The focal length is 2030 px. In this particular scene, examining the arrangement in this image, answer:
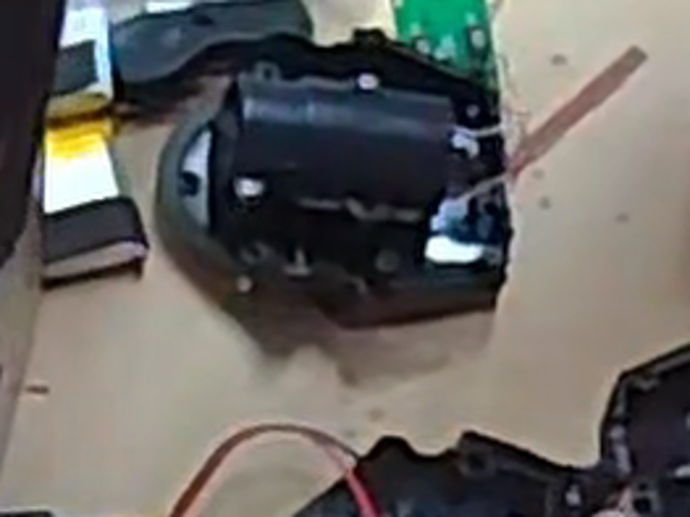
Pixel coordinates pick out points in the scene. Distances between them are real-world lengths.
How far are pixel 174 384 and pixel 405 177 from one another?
2.16 inches

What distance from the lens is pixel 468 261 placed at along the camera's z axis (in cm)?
35.2

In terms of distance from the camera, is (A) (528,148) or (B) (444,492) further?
(A) (528,148)

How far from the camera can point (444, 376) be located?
351mm

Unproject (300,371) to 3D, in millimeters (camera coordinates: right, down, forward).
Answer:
(-8, 19, 347)

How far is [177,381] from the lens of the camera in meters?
0.35

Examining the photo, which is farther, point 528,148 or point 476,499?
point 528,148

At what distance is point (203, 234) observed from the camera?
35.2cm

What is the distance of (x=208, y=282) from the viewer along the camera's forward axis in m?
0.35

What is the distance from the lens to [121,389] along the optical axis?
34.6 cm

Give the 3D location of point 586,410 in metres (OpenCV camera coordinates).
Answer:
(0.042, 0.026, 0.353)

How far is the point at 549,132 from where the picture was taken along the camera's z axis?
377 mm

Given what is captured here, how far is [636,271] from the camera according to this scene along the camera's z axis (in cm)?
37.2

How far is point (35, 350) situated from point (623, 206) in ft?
0.36

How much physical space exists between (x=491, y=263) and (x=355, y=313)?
2.5 cm

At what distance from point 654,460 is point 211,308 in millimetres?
79

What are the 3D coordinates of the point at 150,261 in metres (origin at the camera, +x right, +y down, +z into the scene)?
(-0.034, 0.000, 0.350)

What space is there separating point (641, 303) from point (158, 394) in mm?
89

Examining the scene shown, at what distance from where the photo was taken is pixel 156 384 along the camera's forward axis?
13.66 inches

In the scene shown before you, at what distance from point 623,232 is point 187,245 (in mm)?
81
